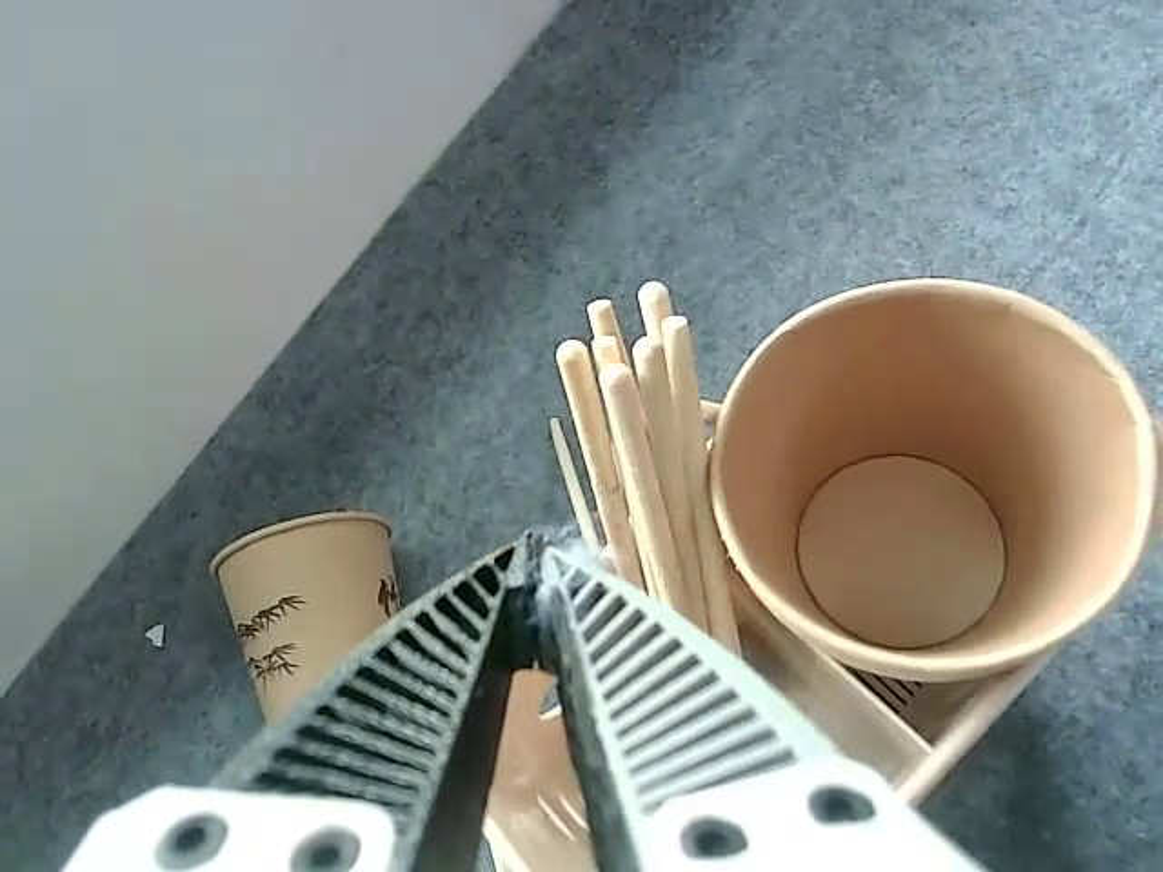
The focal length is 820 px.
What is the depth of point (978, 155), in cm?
36.9
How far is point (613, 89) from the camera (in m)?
0.46
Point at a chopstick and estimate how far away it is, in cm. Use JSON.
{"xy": [564, 453], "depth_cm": 37.2}
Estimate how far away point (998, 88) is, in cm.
37.9
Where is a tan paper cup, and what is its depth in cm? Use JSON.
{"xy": [934, 462], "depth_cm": 22.5}
